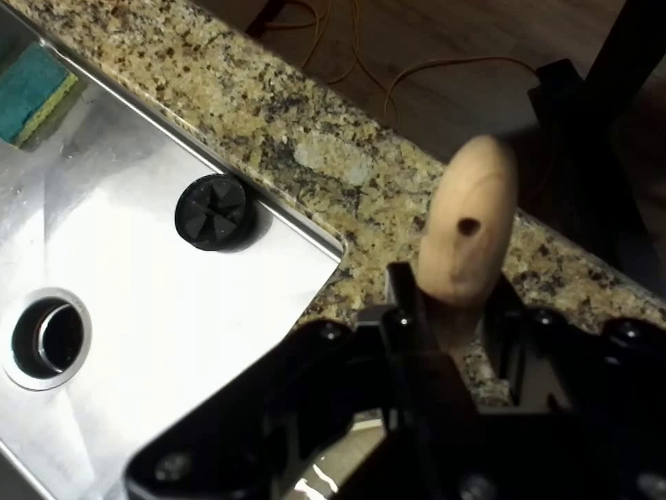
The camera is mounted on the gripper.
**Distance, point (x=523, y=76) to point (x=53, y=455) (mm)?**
The estimated distance from point (x=53, y=455) to point (x=523, y=76) is 1195 millimetres.

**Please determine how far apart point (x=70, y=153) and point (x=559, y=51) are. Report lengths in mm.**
Point (x=70, y=153) and point (x=559, y=51) sit about 1102 millimetres from each other.

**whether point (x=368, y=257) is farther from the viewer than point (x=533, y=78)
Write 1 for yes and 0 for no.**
0

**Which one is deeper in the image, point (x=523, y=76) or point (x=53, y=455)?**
Between point (x=523, y=76) and point (x=53, y=455), the one that lies farther from the camera is point (x=523, y=76).

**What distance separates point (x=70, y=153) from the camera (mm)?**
Point (x=70, y=153) has a depth from the camera of 619 millimetres.

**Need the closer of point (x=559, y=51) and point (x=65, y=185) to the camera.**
Weighing point (x=559, y=51) against point (x=65, y=185) for camera distance, the nearer is point (x=65, y=185).

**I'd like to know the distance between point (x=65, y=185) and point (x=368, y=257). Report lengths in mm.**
The real-world distance between point (x=65, y=185) and point (x=368, y=257) is approximately 431 millimetres.

